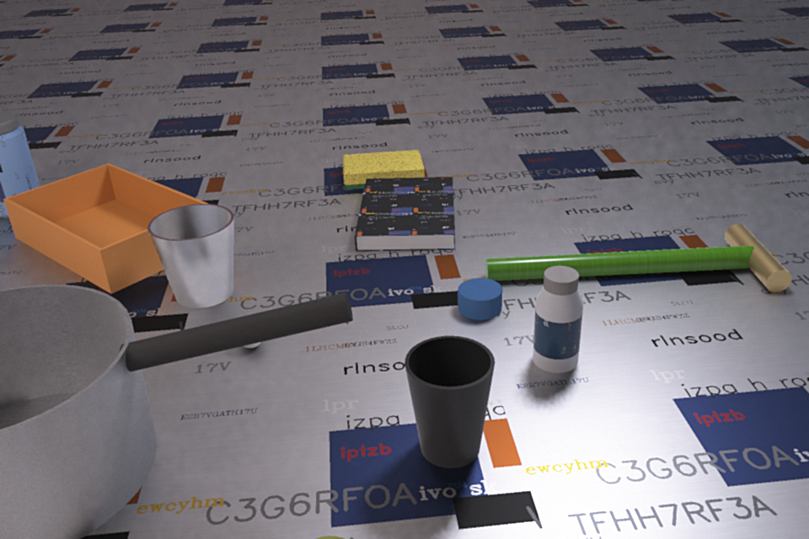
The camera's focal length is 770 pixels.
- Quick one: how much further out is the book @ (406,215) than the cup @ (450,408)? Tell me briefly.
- 15.6 in, approximately.
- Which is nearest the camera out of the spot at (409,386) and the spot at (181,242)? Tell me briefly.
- The spot at (409,386) is closer to the camera.
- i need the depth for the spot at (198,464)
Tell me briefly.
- 24.5 in.
